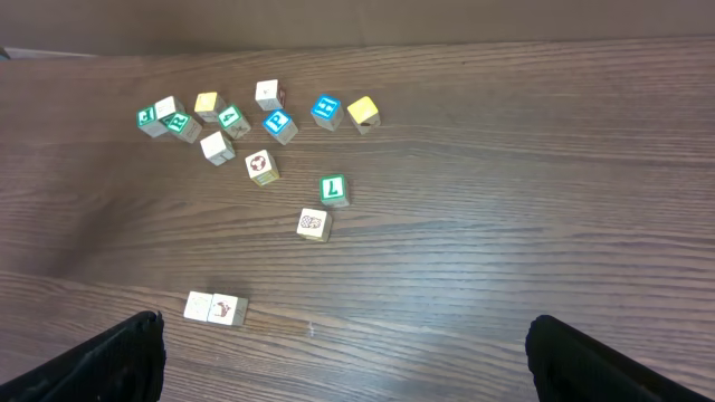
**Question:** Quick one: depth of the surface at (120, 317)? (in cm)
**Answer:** It's about 45.8cm away.

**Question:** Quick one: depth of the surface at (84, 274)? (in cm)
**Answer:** It's about 49.0cm away.

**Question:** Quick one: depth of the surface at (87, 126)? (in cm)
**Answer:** It's about 58.2cm away.

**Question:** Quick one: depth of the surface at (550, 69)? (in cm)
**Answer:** It's about 45.7cm away.

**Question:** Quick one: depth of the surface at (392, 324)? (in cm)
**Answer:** It's about 39.2cm away.

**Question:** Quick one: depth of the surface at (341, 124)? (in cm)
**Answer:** It's about 48.9cm away.

